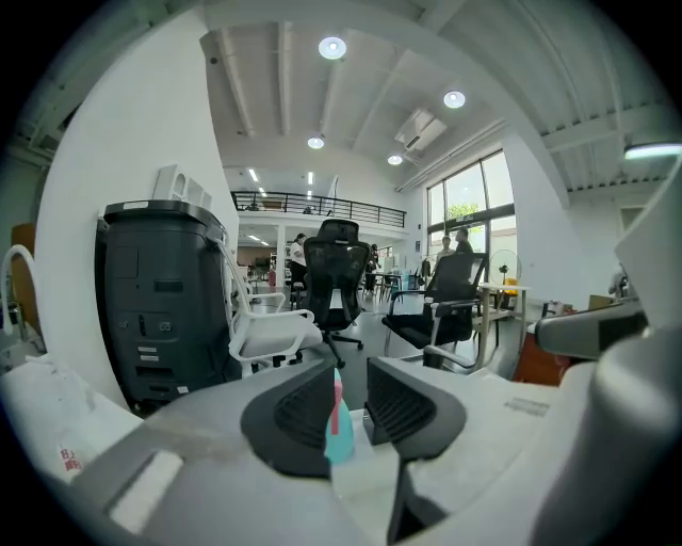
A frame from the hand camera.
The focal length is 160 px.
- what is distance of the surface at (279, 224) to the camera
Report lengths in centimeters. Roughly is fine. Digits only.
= 499
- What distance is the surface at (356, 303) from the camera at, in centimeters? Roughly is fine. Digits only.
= 130
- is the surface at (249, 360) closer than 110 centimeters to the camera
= yes
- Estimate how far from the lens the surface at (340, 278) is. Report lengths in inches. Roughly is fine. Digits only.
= 47
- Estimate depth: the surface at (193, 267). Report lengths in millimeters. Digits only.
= 497
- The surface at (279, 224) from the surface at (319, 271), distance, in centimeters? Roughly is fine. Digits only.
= 461
